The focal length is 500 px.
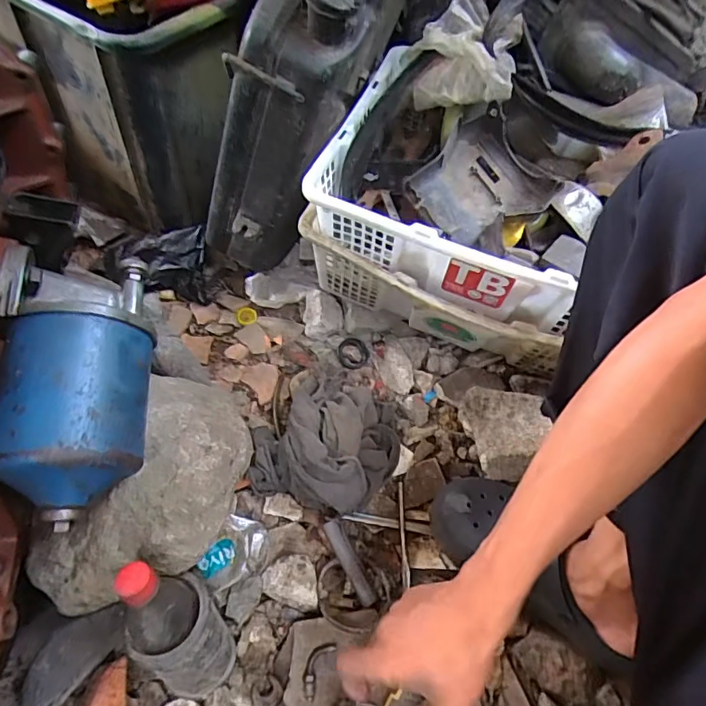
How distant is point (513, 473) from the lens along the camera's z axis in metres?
0.636

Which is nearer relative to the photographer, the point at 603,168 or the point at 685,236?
the point at 685,236

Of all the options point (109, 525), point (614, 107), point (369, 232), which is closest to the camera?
point (109, 525)

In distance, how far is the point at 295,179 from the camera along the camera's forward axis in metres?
0.661

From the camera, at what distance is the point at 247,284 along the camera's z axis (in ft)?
2.640

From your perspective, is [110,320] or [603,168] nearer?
[110,320]

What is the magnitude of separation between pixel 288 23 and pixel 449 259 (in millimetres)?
305

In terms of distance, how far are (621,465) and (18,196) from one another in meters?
0.592

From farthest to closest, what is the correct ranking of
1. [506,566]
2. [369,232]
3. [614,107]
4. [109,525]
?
[614,107]
[369,232]
[109,525]
[506,566]

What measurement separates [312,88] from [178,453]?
1.333 feet

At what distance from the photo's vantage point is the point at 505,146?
68.8 cm

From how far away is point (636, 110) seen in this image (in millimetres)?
693

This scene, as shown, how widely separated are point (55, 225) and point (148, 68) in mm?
247

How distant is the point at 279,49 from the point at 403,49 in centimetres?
23.6

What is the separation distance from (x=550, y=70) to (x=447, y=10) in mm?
178

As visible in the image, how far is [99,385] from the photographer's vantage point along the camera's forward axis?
1.218 ft

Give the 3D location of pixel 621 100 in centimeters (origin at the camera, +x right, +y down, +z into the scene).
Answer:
(36.7, -34.6, 68.7)

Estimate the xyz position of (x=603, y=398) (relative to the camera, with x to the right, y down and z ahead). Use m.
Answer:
(0.169, 0.031, 0.339)

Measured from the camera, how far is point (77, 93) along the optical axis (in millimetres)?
682

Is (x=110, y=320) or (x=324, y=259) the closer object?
(x=110, y=320)

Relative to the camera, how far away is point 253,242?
2.464 ft

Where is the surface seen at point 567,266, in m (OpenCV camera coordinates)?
(0.270, -0.109, 0.633)

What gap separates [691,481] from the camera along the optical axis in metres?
0.369
